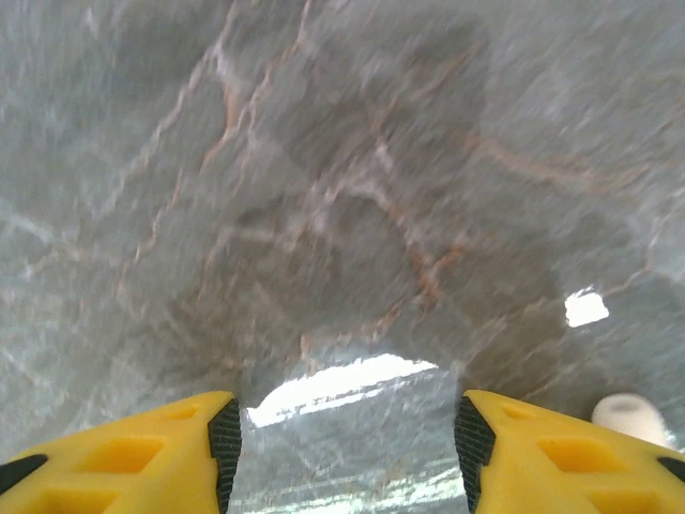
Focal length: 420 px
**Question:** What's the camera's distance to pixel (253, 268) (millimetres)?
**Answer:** 85 mm

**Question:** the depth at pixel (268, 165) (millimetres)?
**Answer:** 77 mm

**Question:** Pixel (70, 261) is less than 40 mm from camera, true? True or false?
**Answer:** false

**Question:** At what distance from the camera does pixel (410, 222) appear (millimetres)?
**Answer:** 78 mm

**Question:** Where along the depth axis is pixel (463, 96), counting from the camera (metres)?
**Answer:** 0.069 m

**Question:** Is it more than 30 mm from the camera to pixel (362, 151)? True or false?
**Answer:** true

